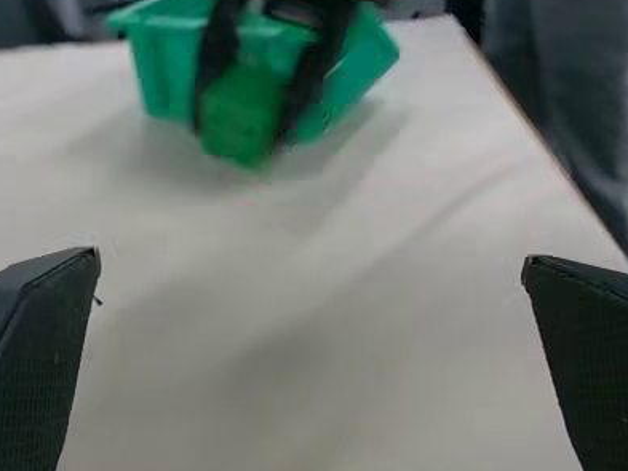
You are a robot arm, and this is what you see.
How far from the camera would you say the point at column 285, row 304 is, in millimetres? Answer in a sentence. In this image, the depth of the point at column 285, row 304 is roughly 332 millimetres.
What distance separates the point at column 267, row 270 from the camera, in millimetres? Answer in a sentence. From the viewpoint of this photo, the point at column 267, row 270 is 357 millimetres away.
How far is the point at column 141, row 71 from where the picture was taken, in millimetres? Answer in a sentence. The point at column 141, row 71 has a depth from the camera of 515 millimetres.
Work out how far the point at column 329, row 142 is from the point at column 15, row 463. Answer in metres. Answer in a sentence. As the crow flies, the point at column 329, row 142 to the point at column 15, row 463 is 0.432 metres.
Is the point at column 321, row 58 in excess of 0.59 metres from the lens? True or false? False
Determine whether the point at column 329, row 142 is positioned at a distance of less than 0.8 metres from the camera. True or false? True
